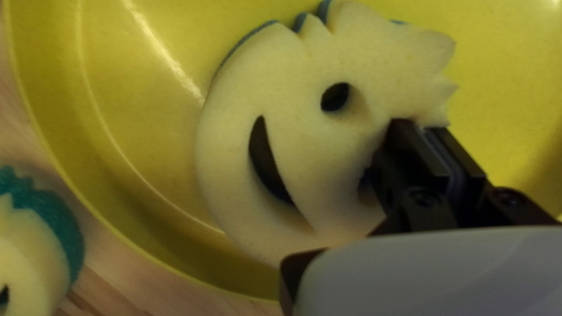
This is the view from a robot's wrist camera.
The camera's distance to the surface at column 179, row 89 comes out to one hundred seventy-seven millimetres.
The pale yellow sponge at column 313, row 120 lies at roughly one hundred fifty-three millimetres from the camera.
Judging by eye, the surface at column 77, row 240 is two hundred three millimetres from the camera.
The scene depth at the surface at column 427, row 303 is sixty-nine millimetres.
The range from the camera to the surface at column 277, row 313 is two hundred thirty-five millimetres.
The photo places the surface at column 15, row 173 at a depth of one hundred ninety-three millimetres.
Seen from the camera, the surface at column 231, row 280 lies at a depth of one hundred ninety-seven millimetres.
